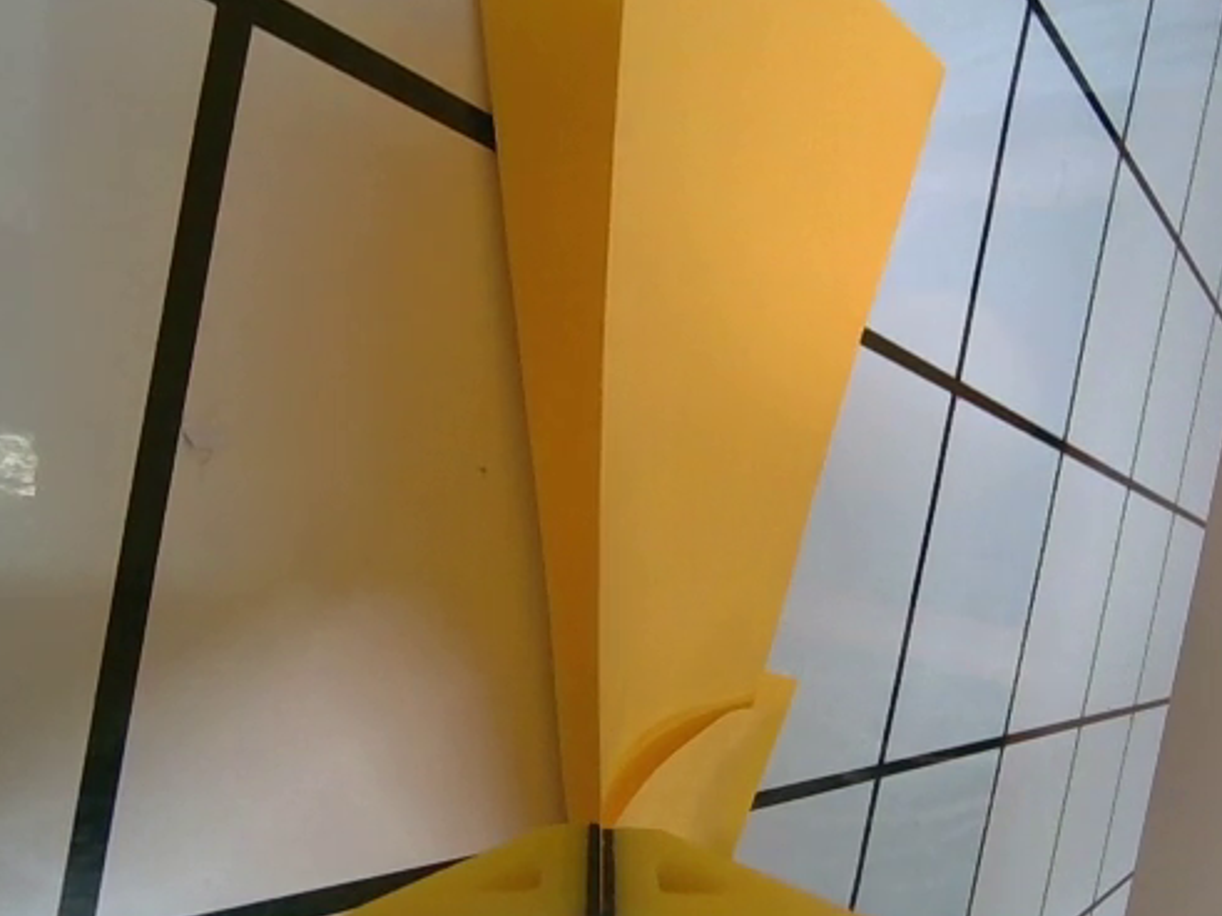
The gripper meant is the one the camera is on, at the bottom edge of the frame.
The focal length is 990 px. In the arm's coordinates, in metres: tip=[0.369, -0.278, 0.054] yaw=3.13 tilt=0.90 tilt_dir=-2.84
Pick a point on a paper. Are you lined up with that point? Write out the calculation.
Paper: at (668, 287)
Spot straight below the gripper: (329, 744)
Offset right in the picture ≈ 0.057 m
Offset up in the picture ≈ 0.055 m
Picture right, in the arm's axes = (cos(yaw), sin(yaw)) = (cos(3.13), sin(3.13)) = (-1.000, 0.012)
Picture up, in the arm's axes = (-sin(yaw), cos(yaw)) = (-0.012, -1.000)
Move = offset right * picture right + offset up * picture up = 0.057 * (-1.000, 0.012) + 0.055 * (-0.012, -1.000) = (-0.058, -0.054) m
Target = tip + move = (0.369, -0.278) + (-0.058, -0.054) = (0.311, -0.332) m
Length of the move = sqrt((-0.058)^2 + (-0.054)^2) = 0.079 m
Lined up (within 0.02 m)? 0.079 >= 0.02, so no
